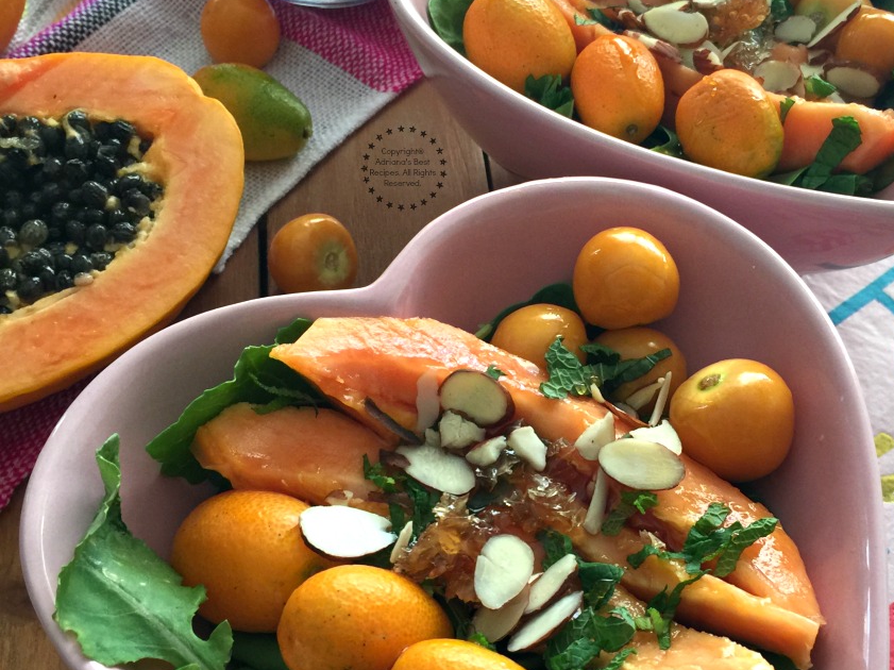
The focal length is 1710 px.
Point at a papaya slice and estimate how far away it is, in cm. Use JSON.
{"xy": [441, 351], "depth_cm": 35.7}
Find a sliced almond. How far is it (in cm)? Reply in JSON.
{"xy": [344, 531], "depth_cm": 33.6}
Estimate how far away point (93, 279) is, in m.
0.41
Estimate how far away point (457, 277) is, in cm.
39.0
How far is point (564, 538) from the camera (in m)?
0.34
